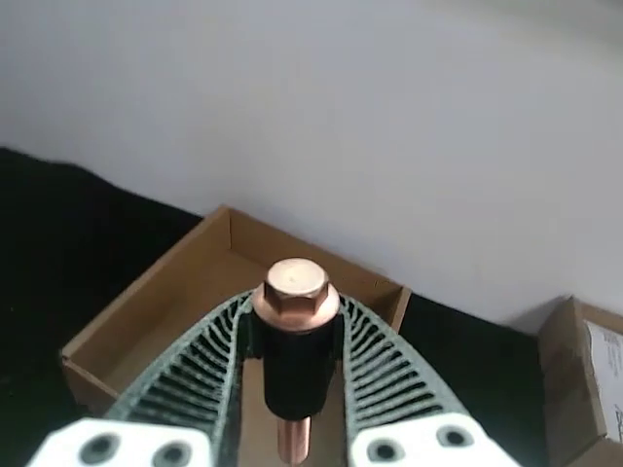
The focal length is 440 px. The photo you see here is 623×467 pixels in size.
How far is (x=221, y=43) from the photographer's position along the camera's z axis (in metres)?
0.306

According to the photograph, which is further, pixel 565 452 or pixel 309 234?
pixel 309 234

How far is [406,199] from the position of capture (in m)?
0.333

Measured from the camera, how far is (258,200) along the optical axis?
0.377 m

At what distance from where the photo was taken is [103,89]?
0.355 meters

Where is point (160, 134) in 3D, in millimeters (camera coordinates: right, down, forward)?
(-123, -76, 365)

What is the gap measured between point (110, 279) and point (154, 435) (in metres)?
0.297

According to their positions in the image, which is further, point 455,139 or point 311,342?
point 455,139

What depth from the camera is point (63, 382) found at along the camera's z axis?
279 mm

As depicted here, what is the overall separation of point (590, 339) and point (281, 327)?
0.293m

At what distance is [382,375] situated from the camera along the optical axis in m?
0.095

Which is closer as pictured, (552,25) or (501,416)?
(552,25)

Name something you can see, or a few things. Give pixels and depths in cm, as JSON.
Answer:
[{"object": "open cardboard box", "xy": [166, 316], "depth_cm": 32.4}]

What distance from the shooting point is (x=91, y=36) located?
1.086 ft

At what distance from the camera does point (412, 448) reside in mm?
75

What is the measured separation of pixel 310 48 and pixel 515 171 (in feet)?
0.520

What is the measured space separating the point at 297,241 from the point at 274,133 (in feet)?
0.287

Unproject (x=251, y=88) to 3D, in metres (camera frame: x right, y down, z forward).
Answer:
(-0.041, -0.100, 0.318)
